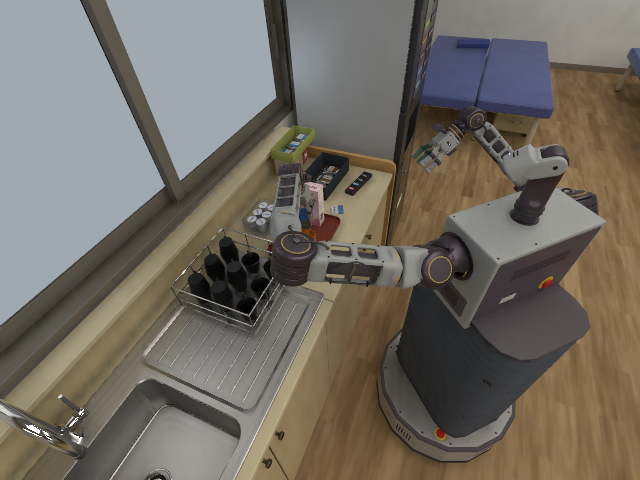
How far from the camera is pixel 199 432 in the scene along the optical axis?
3.537 feet

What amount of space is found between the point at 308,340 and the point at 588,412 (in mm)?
1542

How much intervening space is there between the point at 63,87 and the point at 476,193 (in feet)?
9.135

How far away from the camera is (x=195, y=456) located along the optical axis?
1.032 metres

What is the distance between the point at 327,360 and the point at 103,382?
81.3cm

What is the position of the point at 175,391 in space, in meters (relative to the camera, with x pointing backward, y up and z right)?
(-1.016, -0.454, -0.433)

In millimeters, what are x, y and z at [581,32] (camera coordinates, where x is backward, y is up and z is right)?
(-4264, 2612, 3291)

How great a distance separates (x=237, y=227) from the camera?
4.876 feet

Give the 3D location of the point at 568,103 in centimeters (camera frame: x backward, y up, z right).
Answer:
(-389.0, 156.7, 285.3)

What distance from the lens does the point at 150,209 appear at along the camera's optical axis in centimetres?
124.2

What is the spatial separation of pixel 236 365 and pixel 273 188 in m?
0.893

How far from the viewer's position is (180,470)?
1.009m

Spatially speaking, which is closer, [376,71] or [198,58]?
[198,58]

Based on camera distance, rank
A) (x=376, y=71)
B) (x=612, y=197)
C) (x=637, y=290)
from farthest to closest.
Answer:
(x=612, y=197) > (x=637, y=290) > (x=376, y=71)

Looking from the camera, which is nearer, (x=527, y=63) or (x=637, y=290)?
(x=637, y=290)

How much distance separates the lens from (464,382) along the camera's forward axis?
1.094 meters

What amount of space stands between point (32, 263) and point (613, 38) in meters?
6.052

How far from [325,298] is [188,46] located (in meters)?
1.008

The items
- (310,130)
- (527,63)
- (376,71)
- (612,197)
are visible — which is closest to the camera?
(376,71)

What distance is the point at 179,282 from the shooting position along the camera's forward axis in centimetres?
128.7

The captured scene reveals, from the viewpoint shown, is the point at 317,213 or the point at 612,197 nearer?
the point at 317,213

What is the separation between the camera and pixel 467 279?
883 mm

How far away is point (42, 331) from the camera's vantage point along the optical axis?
37.23 inches
